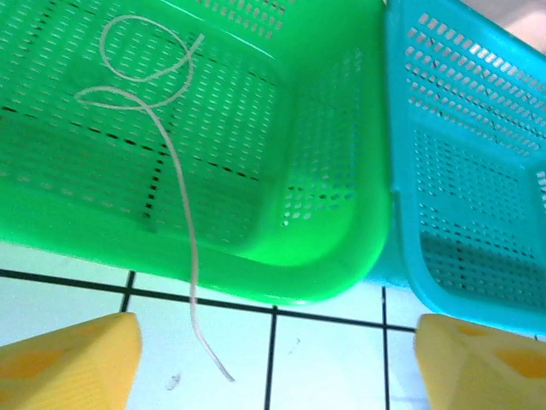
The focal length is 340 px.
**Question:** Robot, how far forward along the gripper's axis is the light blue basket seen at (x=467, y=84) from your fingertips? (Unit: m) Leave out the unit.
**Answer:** 0.289

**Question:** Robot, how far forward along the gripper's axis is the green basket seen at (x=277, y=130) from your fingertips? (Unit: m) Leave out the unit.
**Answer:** 0.220

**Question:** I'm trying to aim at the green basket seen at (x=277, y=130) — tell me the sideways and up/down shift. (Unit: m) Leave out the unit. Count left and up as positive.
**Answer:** [-0.003, 0.002]

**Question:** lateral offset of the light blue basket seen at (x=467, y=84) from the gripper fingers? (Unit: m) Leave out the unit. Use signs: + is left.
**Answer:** -0.194

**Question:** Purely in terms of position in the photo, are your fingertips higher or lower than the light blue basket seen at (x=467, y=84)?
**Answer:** lower

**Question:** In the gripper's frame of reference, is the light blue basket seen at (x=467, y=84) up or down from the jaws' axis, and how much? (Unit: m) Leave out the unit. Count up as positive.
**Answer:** 0.032

